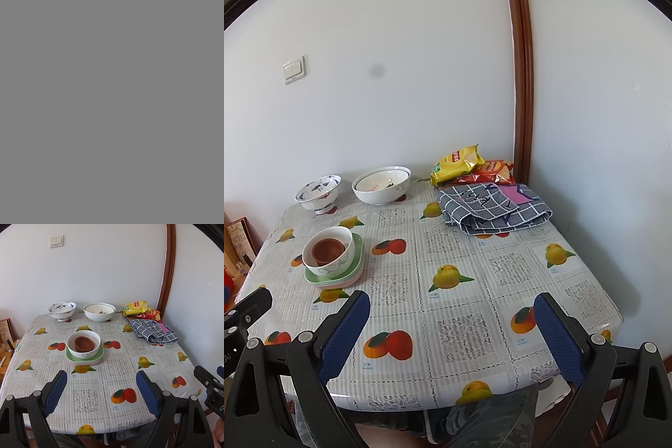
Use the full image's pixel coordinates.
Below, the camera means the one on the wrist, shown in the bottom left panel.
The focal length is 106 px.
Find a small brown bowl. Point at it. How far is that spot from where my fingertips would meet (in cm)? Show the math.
Where the fingertips would meet: pixel (101, 371), depth ≈ 13.1 cm
Small brown bowl: pixel (84, 343), depth ≈ 38.9 cm
Forward = object depth - fingertip depth = 38.9 - 13.1 = 25.8 cm
Right of the fingertips ≈ -6.4 cm
Down from the fingertips ≈ -3.6 cm
Total distance = sqrt(forward^2 + right^2 + down^2) = sqrt(25.8^2 + (-6.4)^2 + (-3.6)^2) = 26.8 cm
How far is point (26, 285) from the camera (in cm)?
52.5
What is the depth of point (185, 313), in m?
0.53
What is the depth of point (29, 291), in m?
0.56
